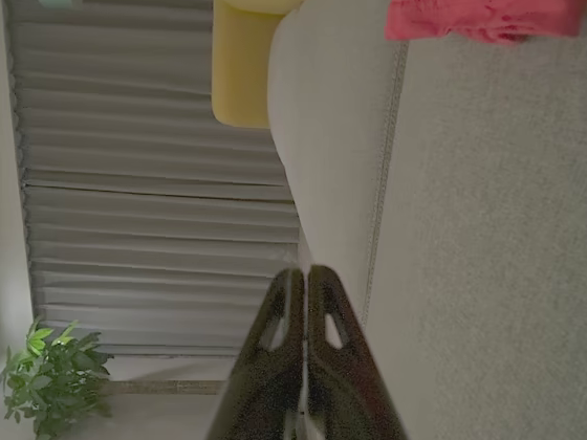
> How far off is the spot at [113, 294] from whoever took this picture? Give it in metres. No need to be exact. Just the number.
4.05
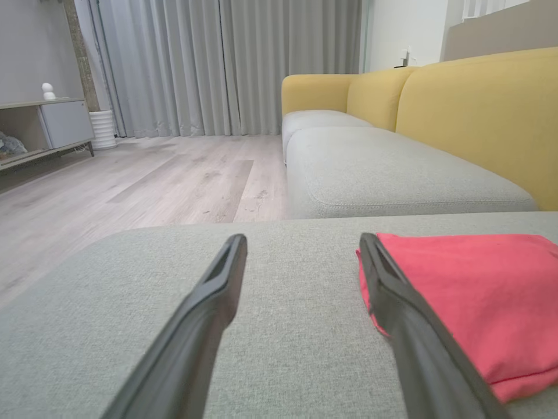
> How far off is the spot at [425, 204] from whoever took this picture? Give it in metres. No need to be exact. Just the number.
0.58
